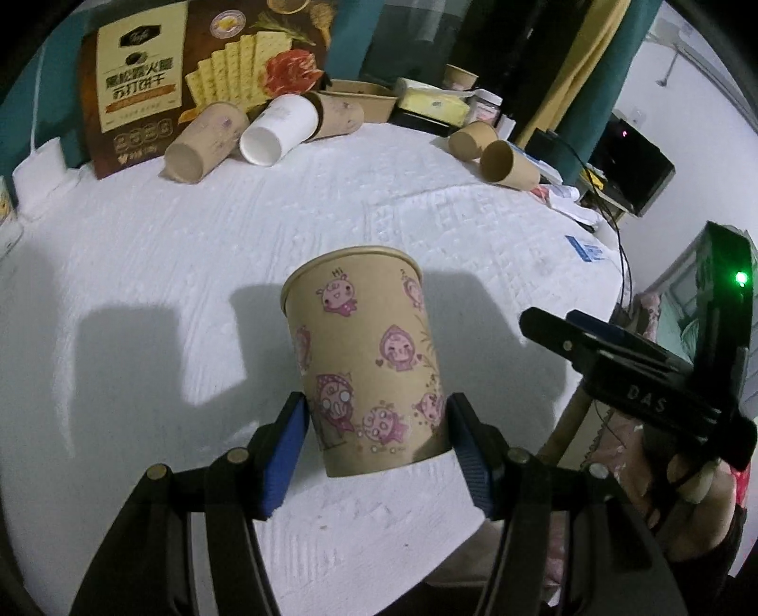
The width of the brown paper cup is 5.4 cm.
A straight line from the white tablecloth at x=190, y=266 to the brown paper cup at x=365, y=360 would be 16.7 cm long.
